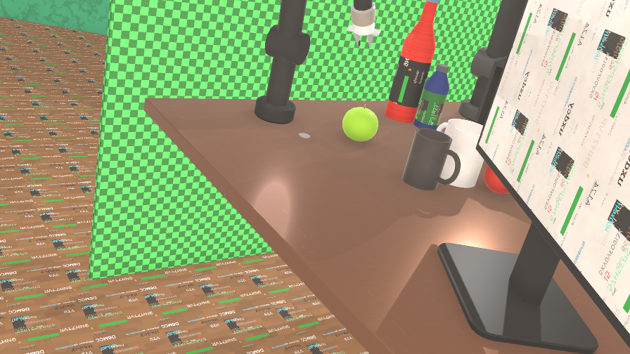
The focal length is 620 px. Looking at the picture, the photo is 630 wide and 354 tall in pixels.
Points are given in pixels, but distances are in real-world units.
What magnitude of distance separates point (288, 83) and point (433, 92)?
1.207 feet

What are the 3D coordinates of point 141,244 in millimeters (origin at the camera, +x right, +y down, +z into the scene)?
(-476, 186, 1699)

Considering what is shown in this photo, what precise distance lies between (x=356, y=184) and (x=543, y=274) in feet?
1.25

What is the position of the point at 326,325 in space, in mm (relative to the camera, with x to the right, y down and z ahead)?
(32, 408, 1700)

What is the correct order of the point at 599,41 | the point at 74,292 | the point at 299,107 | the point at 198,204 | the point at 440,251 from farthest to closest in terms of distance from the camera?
1. the point at 198,204
2. the point at 74,292
3. the point at 299,107
4. the point at 440,251
5. the point at 599,41

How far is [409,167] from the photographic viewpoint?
1.14m

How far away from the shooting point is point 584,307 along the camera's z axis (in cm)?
86.8

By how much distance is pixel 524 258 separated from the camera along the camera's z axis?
0.84m

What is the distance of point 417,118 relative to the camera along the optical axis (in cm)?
148.3

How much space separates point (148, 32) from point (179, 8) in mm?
95

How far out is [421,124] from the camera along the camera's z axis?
4.843 ft

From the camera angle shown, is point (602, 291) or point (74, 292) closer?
point (602, 291)

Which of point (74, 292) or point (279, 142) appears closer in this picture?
point (279, 142)

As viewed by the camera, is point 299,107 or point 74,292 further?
point 74,292

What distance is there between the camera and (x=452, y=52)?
2025 millimetres

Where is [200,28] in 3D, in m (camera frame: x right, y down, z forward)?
(-0.278, -0.362, 1.508)

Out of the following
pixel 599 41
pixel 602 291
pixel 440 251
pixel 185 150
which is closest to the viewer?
pixel 602 291

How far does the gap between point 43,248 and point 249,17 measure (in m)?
0.87

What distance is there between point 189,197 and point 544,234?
113.0 centimetres

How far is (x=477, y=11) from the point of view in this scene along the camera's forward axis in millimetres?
2004

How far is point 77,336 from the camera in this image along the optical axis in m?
1.46

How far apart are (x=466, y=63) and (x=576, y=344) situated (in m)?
1.46

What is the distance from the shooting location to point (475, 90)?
1645mm
